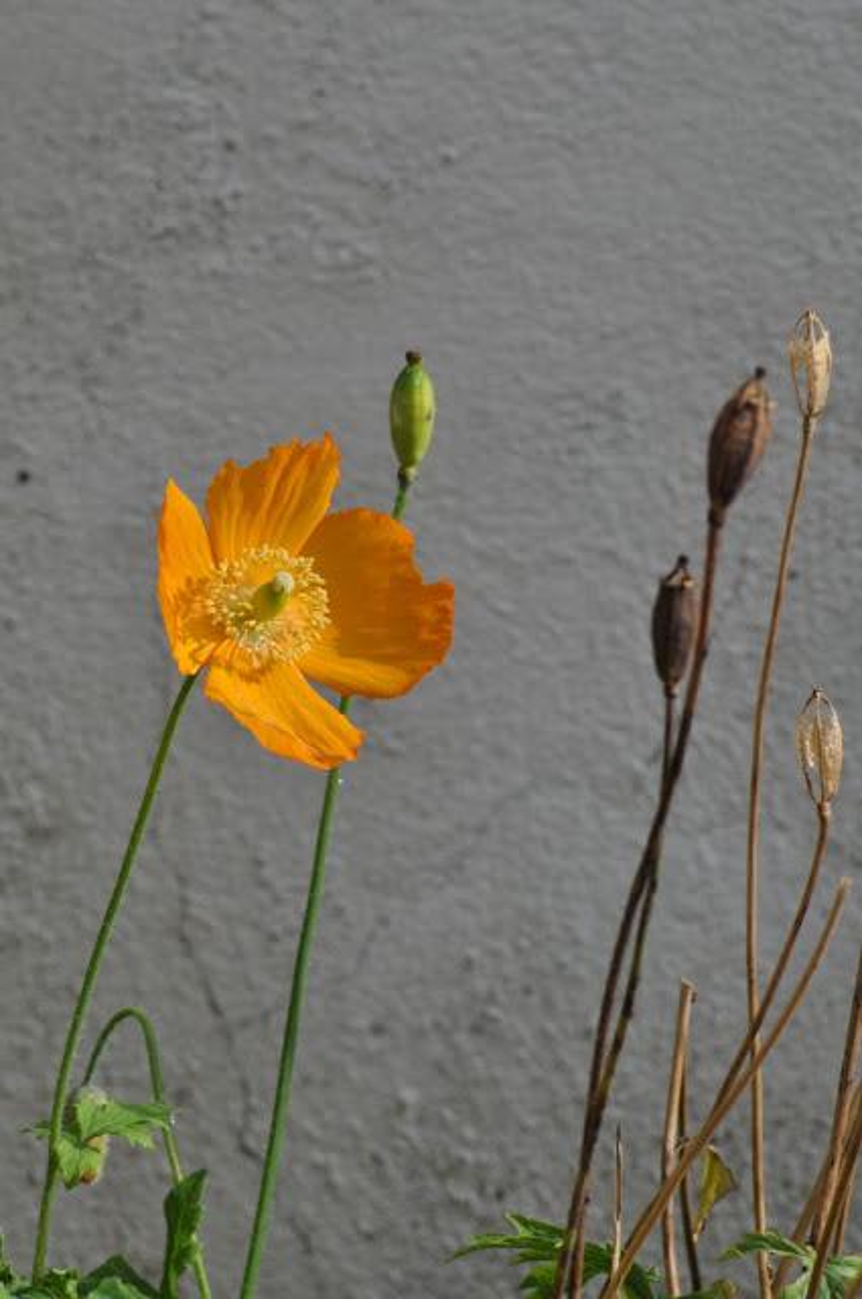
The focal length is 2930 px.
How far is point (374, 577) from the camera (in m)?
0.649
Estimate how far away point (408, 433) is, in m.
0.625
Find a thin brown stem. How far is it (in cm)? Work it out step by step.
Location: (729, 1095)
Opposite edges: (603, 1297), (846, 879)
Size in pixels = √((846 − 603)² + (1297 − 879)²) = 484 px
Actual size ≈ 8.5 cm
Distance from the camera = focal length × actual size / size in pixels = 2930 × 8.5 / 484 = 51.5 cm
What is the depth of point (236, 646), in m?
0.652
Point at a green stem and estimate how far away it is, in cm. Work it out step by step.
Location: (94, 975)
Opposite edges: (33, 1279), (187, 678)
Size in pixels = √((187 − 33)² + (1279 − 678)²) = 620 px
Actual size ≈ 12.3 cm
Distance from the camera = focal length × actual size / size in pixels = 2930 × 12.3 / 620 = 58.1 cm
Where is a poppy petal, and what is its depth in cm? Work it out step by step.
Location: (376, 607)
Opposite edges: (357, 510), (390, 697)
Size in pixels = √((390 − 357)² + (697 − 510)²) = 190 px
Actual size ≈ 4.2 cm
Distance from the camera = focal length × actual size / size in pixels = 2930 × 4.2 / 190 = 64.8 cm
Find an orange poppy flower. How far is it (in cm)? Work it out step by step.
Location: (297, 601)
Opposite edges: (211, 484), (362, 739)
Size in pixels = √((362 − 211)² + (739 − 484)²) = 296 px
Actual size ≈ 6.6 cm
Distance from the camera = focal length × actual size / size in pixels = 2930 × 6.6 / 296 = 65.3 cm
